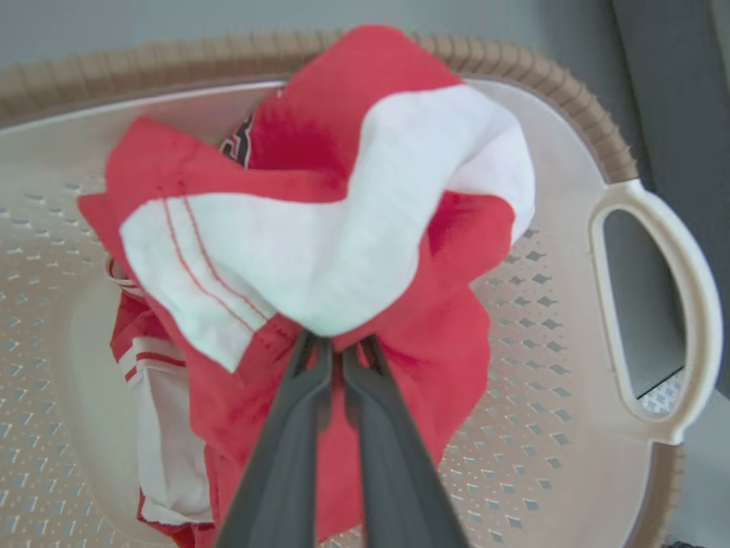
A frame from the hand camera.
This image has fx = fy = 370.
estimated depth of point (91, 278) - 19.7cm
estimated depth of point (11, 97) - 9.0cm
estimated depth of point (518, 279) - 20.8cm
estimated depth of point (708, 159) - 28.7cm
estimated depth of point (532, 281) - 20.2cm
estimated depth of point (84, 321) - 20.4cm
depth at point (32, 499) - 16.1cm
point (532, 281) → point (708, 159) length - 20.4cm
